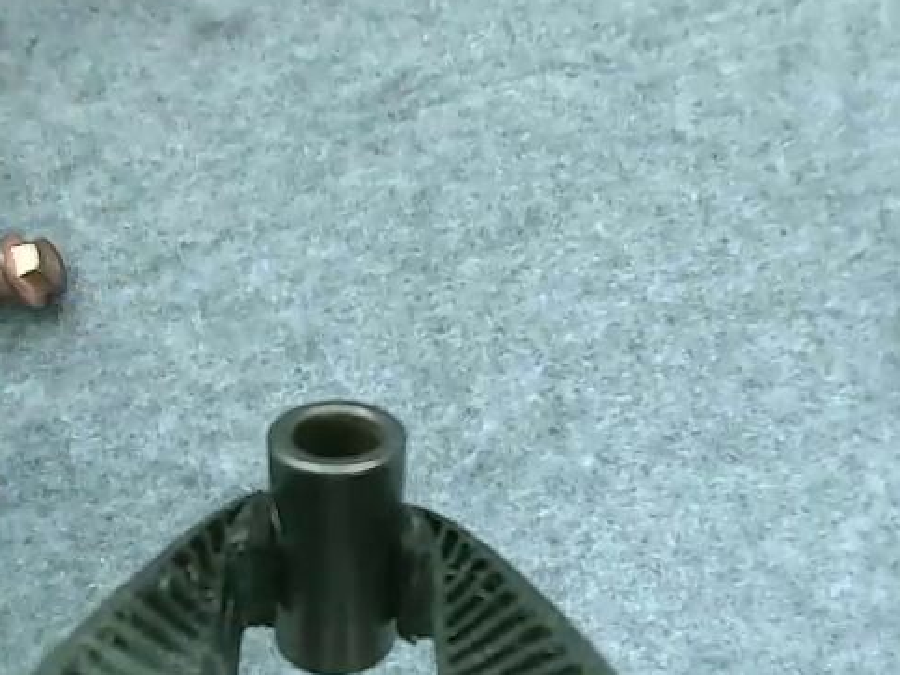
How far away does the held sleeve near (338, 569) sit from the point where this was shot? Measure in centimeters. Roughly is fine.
11
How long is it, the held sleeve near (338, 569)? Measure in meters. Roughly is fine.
0.04
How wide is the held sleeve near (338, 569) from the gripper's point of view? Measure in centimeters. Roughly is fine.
2
